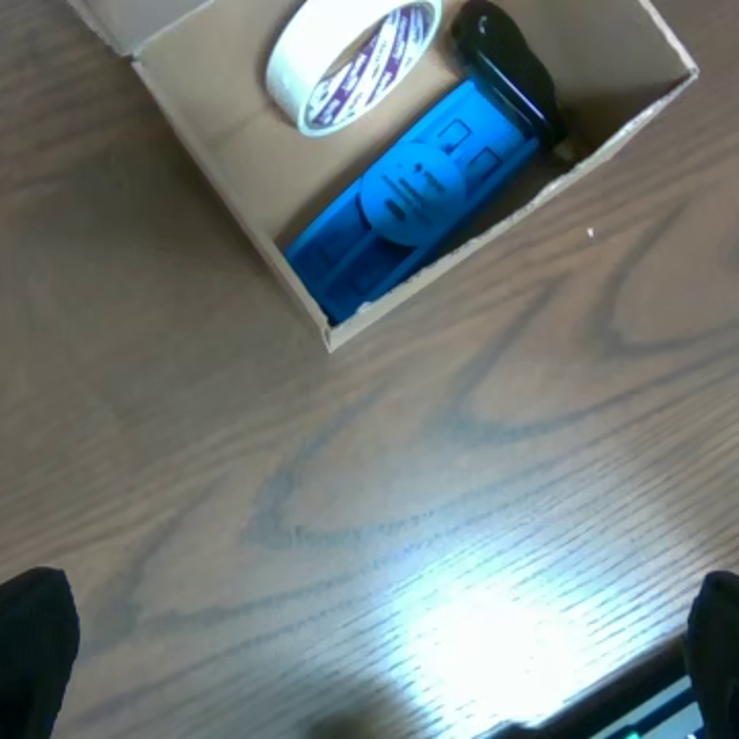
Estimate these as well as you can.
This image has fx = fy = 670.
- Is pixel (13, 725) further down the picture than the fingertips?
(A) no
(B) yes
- (B) yes
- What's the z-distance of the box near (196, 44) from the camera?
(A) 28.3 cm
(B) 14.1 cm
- (A) 28.3 cm
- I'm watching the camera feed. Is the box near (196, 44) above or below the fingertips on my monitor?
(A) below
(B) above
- (B) above
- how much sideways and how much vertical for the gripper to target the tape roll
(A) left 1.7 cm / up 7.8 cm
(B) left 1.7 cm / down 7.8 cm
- (A) left 1.7 cm / up 7.8 cm
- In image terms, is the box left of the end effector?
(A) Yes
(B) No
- (A) Yes
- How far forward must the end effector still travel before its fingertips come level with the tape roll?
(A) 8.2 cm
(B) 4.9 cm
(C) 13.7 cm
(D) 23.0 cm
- (D) 23.0 cm
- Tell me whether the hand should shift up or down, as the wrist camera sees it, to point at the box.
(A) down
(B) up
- (B) up
